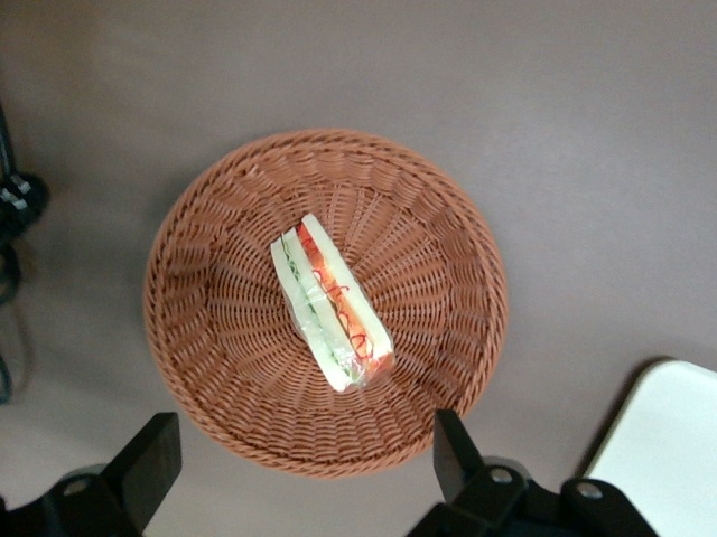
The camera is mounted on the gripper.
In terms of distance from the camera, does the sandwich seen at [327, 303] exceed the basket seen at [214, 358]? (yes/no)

no

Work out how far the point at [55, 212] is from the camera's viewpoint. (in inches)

approx. 15.5 in

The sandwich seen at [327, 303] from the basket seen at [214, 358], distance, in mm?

approx. 143 mm

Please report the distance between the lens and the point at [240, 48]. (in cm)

approx. 36.3 cm

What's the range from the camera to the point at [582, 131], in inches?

approx. 14.7 in

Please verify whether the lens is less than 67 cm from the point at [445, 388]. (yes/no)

yes

